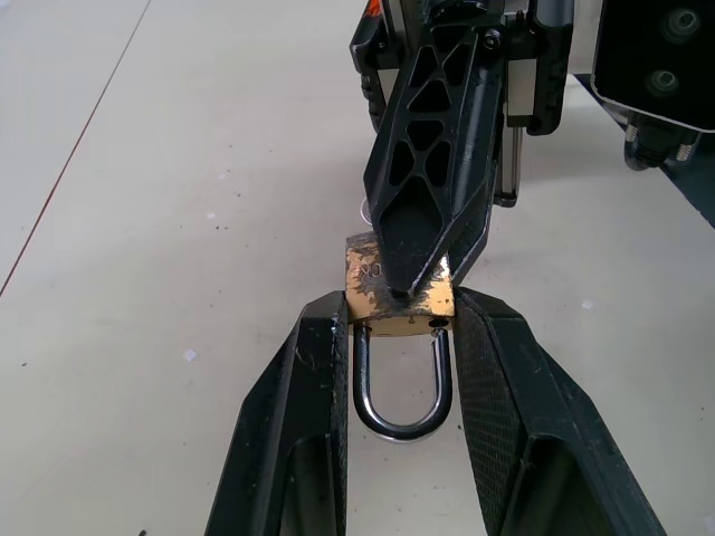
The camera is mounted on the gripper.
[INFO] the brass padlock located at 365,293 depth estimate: 93 mm.
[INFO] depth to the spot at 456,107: 98 mm.
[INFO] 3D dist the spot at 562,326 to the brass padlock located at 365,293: 146 mm.
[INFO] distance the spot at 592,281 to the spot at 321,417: 202 mm.
